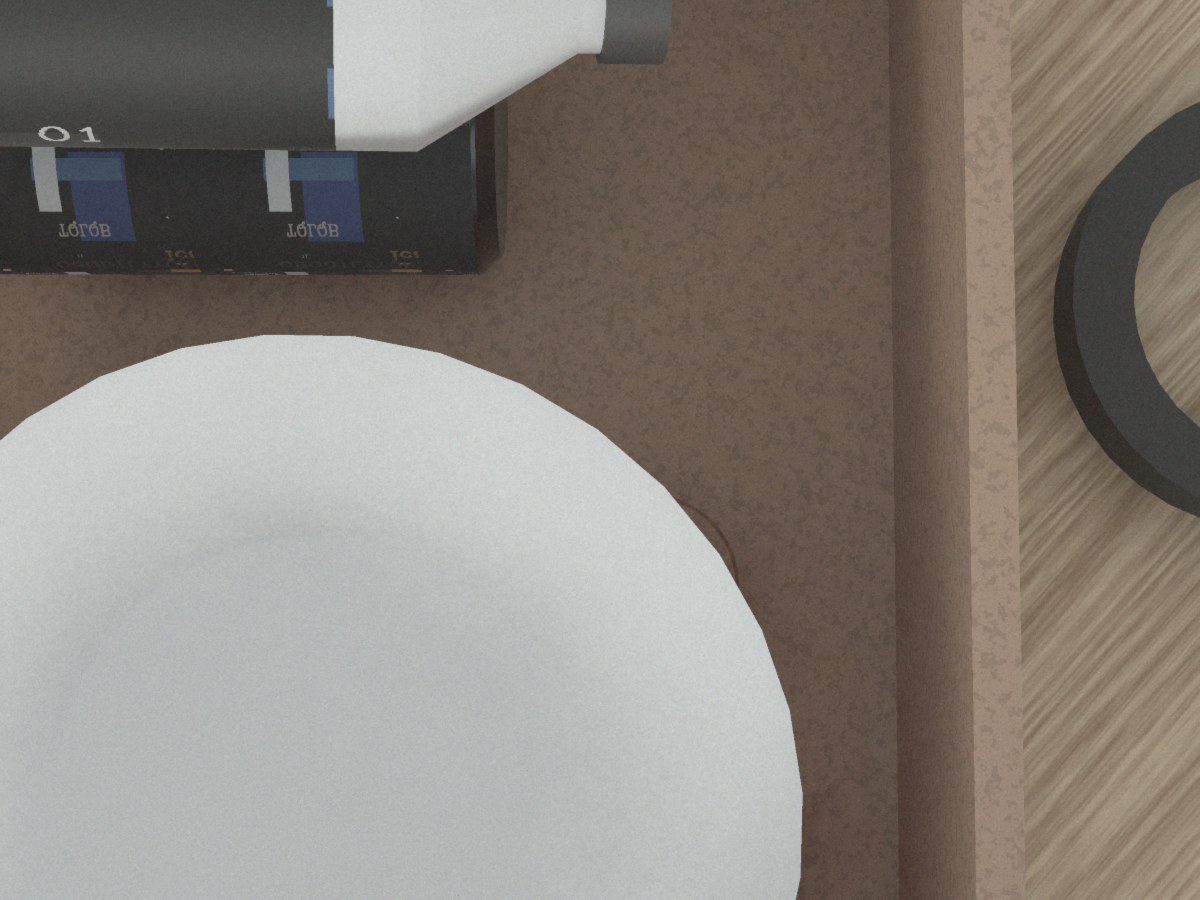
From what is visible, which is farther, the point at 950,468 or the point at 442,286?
the point at 442,286

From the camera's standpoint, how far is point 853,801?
20.90 inches

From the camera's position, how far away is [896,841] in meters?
0.530

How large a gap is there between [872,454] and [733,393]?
0.120ft

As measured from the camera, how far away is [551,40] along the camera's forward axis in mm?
444

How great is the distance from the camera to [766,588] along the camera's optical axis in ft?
1.760

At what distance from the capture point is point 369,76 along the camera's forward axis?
427mm

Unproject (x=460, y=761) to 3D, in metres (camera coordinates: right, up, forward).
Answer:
(-0.028, -0.062, 0.445)

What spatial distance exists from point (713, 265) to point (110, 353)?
14.9 cm

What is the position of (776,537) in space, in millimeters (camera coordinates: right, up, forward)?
(43, -21, 538)

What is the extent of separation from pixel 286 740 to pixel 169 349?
135mm

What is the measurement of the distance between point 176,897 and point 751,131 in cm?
23.1

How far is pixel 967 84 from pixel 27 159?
0.203m

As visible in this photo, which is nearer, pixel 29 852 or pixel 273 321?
pixel 29 852

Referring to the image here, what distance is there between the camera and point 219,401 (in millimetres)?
427

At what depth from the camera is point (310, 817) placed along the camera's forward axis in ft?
1.469

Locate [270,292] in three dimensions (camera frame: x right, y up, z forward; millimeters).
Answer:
(-81, 39, 546)

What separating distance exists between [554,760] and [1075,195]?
206mm

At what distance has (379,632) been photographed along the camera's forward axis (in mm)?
442

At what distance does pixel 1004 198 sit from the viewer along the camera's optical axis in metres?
0.427

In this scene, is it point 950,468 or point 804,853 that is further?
point 804,853
